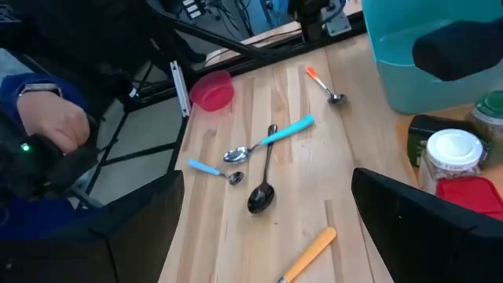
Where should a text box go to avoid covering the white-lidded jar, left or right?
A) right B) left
B

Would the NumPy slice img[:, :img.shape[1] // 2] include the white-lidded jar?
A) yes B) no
B

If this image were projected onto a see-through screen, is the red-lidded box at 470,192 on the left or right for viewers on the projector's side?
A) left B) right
B

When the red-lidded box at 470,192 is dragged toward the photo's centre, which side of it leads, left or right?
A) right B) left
B

